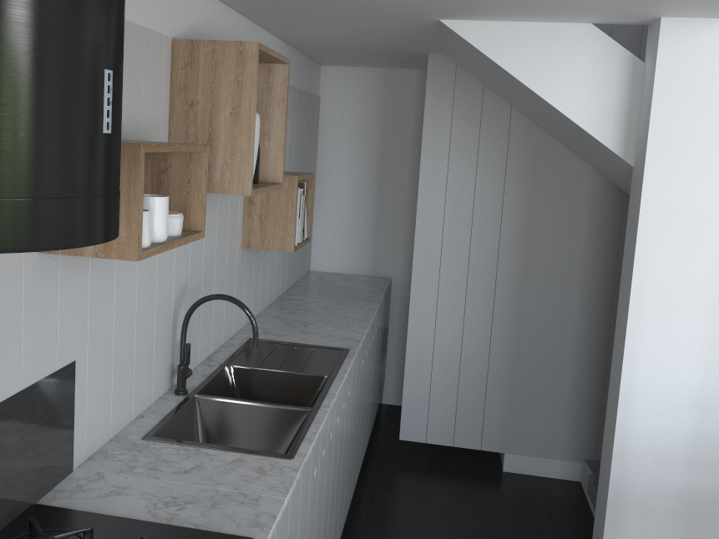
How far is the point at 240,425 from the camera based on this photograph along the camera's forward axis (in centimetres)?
249

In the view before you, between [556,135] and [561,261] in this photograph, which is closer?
[556,135]

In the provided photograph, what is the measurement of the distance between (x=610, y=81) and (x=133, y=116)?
184cm

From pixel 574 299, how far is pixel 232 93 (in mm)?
2474

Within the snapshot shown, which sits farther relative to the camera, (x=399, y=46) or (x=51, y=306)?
(x=399, y=46)

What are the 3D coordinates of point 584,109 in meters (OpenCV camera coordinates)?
(0.87, -0.63, 2.92)

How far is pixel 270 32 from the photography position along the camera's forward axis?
3.50 m

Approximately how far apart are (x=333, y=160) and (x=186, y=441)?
3109mm

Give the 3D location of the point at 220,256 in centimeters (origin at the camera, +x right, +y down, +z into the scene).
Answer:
(-57, -5, 301)

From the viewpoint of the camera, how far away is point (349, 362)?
3052 millimetres

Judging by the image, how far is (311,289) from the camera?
177 inches

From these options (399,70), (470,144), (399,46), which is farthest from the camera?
(399,70)

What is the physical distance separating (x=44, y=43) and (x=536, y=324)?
354 centimetres

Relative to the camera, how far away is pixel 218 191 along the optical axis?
92.1 inches

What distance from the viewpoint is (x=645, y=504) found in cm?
297

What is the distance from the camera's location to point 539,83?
9.58ft

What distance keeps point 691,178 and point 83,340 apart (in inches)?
85.2

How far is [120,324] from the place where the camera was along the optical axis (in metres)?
2.12

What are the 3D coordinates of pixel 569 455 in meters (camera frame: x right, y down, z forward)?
(1.15, 1.02, 4.21)

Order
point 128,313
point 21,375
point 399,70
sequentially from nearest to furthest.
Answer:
point 21,375
point 128,313
point 399,70

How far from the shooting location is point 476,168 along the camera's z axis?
4023mm

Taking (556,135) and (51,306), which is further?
(556,135)

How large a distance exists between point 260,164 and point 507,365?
6.77 ft
